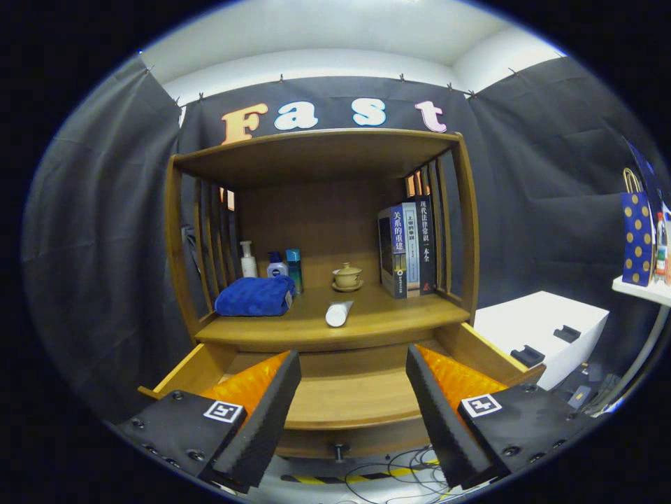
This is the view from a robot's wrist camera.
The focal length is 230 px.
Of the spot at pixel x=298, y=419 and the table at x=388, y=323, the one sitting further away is the table at x=388, y=323.
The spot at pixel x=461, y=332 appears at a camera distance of fourteen inches.
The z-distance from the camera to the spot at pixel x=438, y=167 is eighteen inches.
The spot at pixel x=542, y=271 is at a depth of thirty-six inches.
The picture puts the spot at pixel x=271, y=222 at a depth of twenty-eight inches.
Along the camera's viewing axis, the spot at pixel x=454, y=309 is sixteen inches out.
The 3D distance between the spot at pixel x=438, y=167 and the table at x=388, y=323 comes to sixteen inches.
